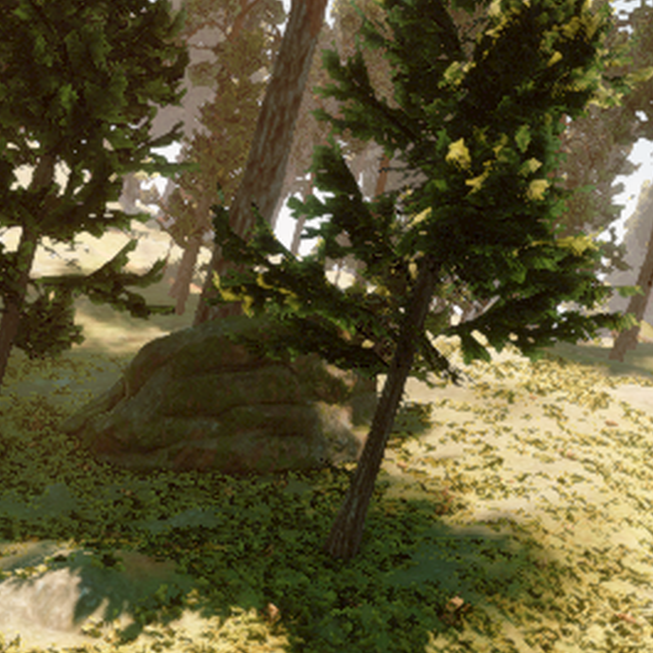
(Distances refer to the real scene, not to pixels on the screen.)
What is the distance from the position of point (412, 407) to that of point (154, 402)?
1049 centimetres

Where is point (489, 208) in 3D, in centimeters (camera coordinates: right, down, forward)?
(298, -207, 1530)

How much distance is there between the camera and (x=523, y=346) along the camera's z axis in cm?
1845

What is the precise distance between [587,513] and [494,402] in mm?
8175

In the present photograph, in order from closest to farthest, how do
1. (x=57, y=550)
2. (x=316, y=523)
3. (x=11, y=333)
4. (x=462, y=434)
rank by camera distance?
(x=57, y=550), (x=316, y=523), (x=11, y=333), (x=462, y=434)

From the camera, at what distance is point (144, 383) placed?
87.2ft

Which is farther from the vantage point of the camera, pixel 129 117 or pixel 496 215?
pixel 129 117

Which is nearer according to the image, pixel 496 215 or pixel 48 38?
pixel 496 215

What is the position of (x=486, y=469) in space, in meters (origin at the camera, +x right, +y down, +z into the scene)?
(4.92, 4.58, 24.42)

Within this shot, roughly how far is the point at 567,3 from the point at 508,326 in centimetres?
658

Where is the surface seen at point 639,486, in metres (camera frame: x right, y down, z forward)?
(9.51, 5.05, 24.28)

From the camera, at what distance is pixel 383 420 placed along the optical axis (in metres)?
18.1

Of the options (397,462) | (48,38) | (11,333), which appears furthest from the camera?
(397,462)

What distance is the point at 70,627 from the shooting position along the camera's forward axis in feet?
47.3

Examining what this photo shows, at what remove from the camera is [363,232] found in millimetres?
19411

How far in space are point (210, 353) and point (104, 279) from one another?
397 cm

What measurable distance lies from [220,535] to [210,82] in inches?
1393

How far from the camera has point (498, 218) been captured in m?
15.3

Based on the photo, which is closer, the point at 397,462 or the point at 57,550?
the point at 57,550

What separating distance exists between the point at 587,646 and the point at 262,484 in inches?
419

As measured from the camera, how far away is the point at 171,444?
1000 inches

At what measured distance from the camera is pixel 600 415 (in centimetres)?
2891

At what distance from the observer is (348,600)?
15.7m
